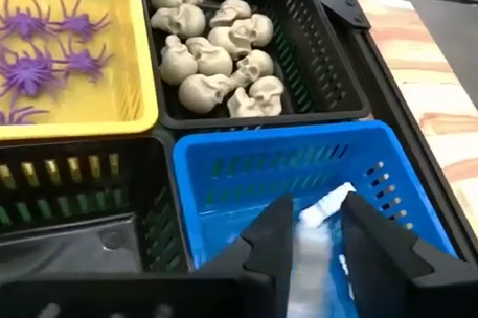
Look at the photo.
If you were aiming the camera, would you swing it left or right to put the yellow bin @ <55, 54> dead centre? Left
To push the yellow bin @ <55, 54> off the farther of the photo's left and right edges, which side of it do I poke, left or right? Left
